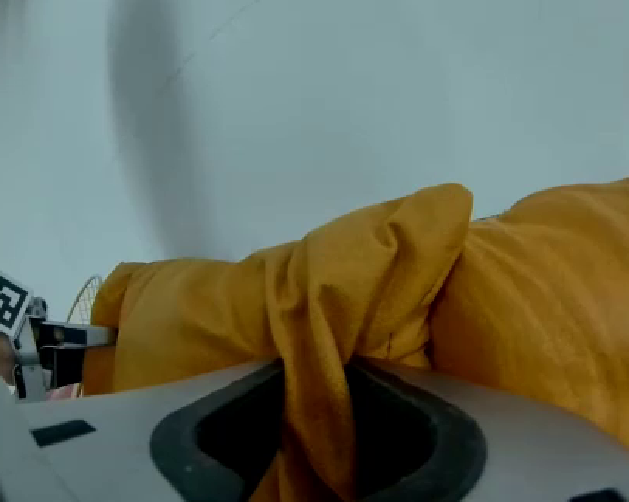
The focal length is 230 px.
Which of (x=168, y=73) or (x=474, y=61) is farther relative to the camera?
(x=168, y=73)

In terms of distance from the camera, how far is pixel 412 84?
16.5cm

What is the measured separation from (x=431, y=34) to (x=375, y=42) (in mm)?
49

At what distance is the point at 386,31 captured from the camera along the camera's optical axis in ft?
0.49

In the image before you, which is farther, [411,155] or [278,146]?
[278,146]

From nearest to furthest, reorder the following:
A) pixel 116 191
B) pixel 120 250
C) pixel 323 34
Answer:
pixel 323 34 < pixel 116 191 < pixel 120 250

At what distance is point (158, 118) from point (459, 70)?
38.9 centimetres

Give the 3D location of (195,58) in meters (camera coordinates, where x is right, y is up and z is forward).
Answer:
(-0.151, 0.239, 0.224)

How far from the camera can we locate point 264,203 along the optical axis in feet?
0.93

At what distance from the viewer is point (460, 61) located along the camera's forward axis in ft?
0.46

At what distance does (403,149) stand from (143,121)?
395 millimetres

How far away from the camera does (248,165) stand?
0.27m

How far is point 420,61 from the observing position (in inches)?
6.04

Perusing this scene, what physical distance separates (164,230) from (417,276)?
17.45 inches

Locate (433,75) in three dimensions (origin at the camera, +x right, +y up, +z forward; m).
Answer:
(0.100, 0.148, 0.155)

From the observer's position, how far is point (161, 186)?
349 mm

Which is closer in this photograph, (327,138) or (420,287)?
(420,287)

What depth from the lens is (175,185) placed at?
0.33 m

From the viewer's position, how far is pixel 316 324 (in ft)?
0.30

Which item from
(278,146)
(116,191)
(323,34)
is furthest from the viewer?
(116,191)

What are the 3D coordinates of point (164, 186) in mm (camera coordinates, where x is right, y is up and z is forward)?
(-248, 104, 345)

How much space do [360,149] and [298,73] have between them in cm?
9.9

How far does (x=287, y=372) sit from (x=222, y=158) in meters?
0.27
